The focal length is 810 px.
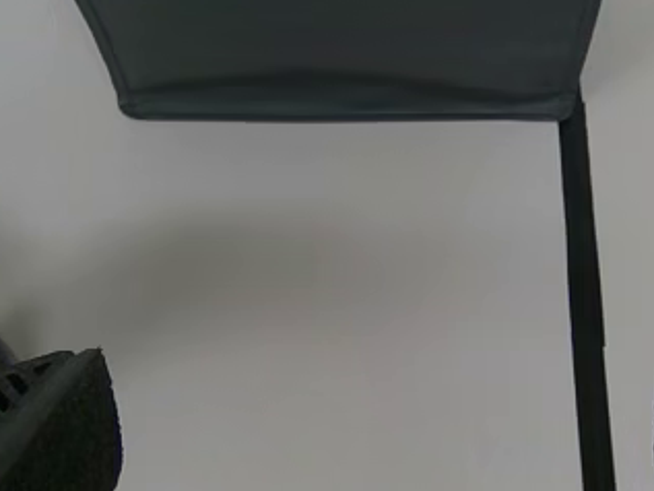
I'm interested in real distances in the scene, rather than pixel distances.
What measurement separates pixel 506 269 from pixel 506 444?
10.9 centimetres

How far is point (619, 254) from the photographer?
48.0 centimetres

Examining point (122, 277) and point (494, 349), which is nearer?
point (494, 349)

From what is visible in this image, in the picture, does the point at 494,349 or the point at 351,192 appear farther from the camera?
the point at 351,192

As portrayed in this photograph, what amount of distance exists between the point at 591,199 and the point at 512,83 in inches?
3.47

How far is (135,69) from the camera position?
52.7 centimetres

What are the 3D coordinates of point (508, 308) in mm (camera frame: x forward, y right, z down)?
(468, 107, 37)

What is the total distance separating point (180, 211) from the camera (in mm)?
519

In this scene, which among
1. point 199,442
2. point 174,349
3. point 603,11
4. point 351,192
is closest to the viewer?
point 199,442

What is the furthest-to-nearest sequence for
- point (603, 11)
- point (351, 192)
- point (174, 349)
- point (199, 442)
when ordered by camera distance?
point (603, 11) > point (351, 192) > point (174, 349) > point (199, 442)

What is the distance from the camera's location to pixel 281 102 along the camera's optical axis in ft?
1.753

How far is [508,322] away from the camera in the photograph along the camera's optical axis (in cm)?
46.3

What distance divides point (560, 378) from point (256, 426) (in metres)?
0.171

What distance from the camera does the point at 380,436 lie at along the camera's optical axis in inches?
17.20

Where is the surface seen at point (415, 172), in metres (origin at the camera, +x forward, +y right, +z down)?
(0.520, 0.057, -0.046)

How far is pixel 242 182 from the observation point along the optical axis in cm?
52.6

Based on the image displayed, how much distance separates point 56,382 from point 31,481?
16 millimetres

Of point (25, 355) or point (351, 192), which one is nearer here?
point (25, 355)

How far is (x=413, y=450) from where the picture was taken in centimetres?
43.1

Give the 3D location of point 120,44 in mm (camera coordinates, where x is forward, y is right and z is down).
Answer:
(511, -119, -117)

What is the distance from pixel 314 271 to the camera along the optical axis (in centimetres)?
49.1

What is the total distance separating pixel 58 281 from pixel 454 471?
0.257 meters

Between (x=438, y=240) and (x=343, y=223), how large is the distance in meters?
0.059
